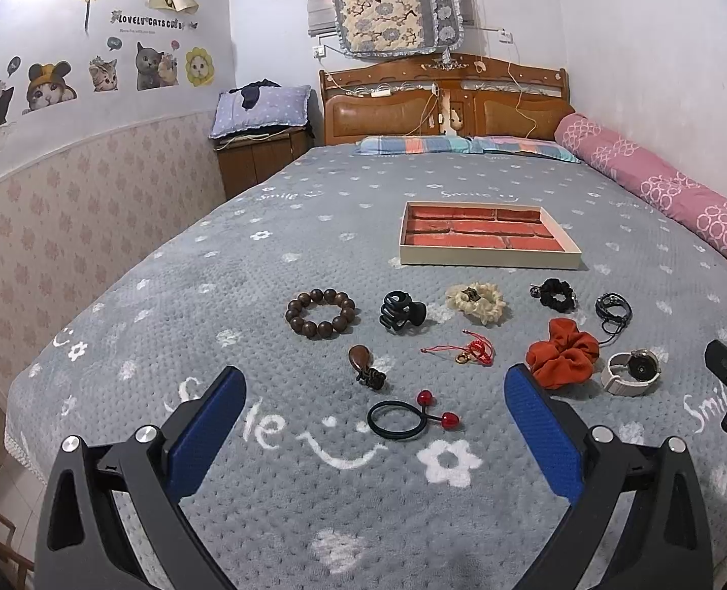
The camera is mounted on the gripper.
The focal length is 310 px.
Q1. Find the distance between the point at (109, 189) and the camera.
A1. 1.0 m

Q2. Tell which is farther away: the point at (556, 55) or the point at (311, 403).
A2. the point at (556, 55)

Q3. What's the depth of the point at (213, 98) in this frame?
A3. 1.7 m

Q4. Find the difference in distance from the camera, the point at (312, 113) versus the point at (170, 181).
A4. 0.5 m

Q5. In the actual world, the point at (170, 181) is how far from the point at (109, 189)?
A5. 0.5 m

